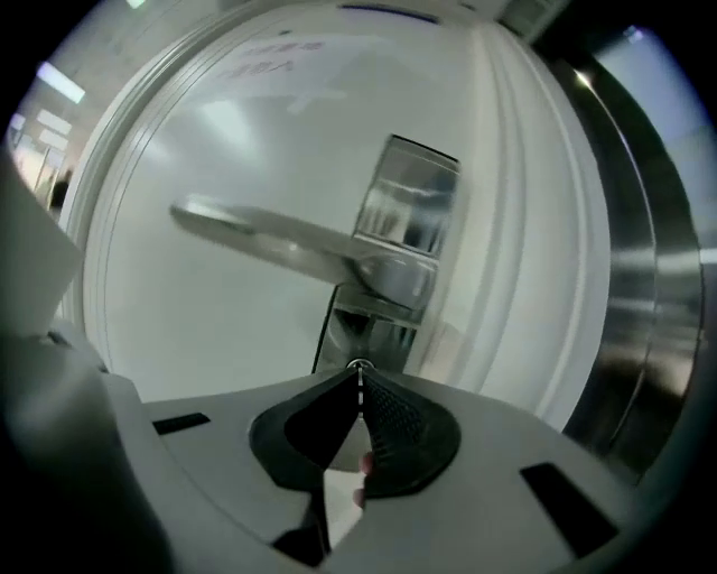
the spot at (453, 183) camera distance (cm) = 12.1
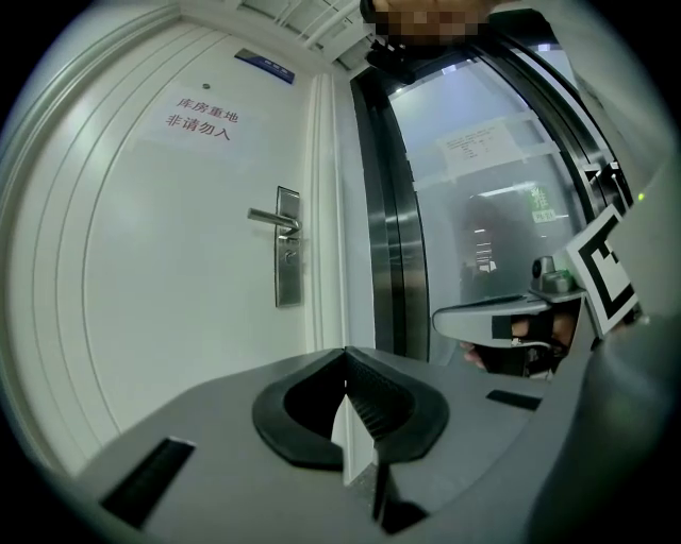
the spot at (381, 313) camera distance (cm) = 60.5
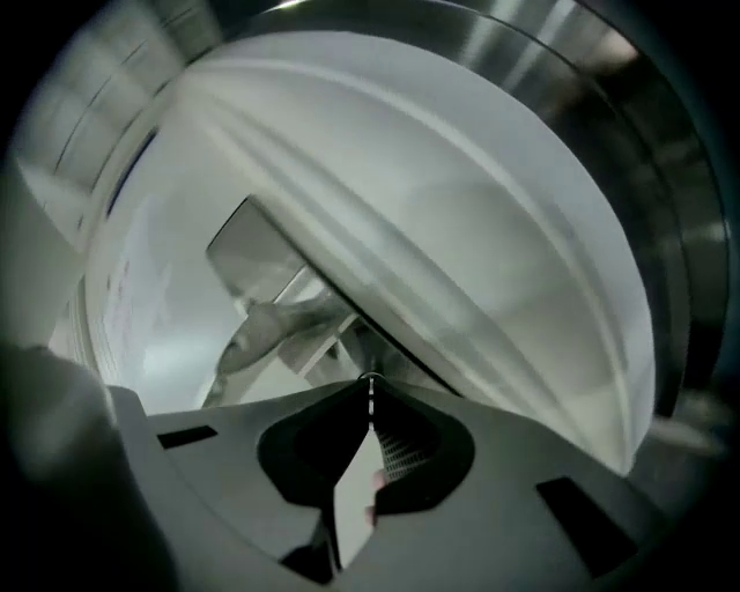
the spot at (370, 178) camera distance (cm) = 9.5
